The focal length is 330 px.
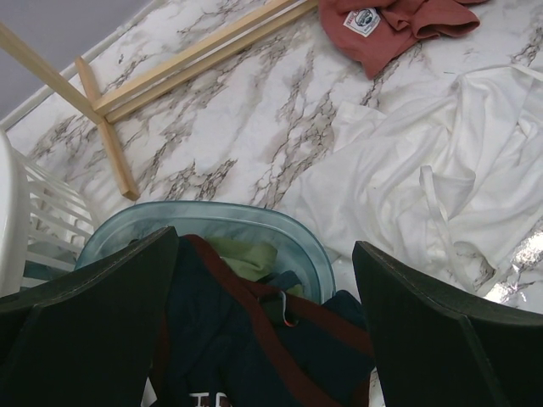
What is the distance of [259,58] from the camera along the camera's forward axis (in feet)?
1.562

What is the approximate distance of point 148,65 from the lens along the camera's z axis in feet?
1.679

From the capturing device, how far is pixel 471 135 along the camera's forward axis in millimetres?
352

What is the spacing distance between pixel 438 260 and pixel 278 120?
0.252 m

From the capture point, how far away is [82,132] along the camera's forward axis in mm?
488

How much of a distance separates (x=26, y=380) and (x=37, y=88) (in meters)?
0.630

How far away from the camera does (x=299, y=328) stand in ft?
0.867

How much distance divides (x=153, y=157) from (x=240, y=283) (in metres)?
0.232

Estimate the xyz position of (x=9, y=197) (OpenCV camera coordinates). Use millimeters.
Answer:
(-209, -8, 260)

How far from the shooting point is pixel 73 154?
47.7 centimetres

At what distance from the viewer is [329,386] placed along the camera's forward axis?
242 millimetres

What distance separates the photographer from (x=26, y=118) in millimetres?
522

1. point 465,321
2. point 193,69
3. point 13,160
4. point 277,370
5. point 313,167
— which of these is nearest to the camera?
point 465,321

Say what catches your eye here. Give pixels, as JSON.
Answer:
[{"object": "clear bluish bin", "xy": [212, 216]}]

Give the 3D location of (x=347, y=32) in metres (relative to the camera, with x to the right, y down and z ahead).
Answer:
(0.099, -0.235, 0.442)

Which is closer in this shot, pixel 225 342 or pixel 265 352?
pixel 265 352

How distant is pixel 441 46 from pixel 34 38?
1.925 ft

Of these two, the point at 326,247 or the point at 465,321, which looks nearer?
the point at 465,321
